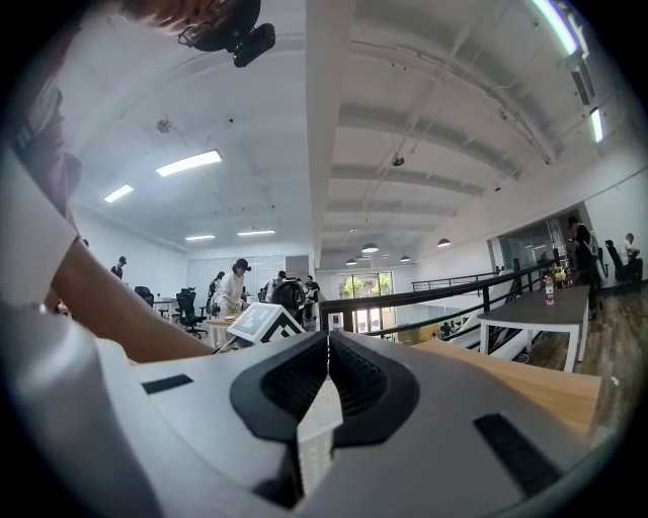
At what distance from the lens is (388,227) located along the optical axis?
20.420 feet

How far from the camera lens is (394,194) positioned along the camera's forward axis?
174.29 inches

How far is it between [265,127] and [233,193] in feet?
7.690

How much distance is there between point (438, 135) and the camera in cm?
208.0

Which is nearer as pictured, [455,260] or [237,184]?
[237,184]

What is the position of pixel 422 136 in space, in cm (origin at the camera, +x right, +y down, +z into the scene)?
(175.2, -223.2, 209.7)

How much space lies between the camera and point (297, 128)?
7.165 feet

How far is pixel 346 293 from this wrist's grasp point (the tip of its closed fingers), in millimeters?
6521

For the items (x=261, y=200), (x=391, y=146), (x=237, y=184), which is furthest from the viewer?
(x=261, y=200)

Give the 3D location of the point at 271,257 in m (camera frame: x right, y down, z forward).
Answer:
(-2.070, 0.005, 5.523)

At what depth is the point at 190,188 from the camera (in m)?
3.105

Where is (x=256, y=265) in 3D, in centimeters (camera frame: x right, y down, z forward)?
(-262.5, 30.7, 538.7)

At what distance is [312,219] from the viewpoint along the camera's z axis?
2.336m

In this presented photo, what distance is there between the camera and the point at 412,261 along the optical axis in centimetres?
700.1

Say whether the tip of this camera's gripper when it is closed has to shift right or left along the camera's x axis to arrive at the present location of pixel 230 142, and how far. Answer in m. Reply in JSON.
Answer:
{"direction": "left", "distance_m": 1.802}

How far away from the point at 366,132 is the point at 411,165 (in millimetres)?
1658

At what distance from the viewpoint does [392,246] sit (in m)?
6.928

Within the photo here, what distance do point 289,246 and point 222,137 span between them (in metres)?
4.104

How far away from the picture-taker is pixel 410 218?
5754 mm

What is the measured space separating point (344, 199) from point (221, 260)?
511.7 cm

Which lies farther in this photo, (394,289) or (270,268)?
(394,289)

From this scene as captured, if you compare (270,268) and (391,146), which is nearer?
(391,146)

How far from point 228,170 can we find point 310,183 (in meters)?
2.788

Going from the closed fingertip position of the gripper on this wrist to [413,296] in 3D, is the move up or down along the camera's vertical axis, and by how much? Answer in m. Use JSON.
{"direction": "down", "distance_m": 0.232}

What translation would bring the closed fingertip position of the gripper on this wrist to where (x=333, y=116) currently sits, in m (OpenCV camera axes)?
(0.048, -0.967, 0.680)

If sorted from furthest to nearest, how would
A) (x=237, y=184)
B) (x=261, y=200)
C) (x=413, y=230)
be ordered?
1. (x=413, y=230)
2. (x=261, y=200)
3. (x=237, y=184)

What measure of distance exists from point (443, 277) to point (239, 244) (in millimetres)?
8714
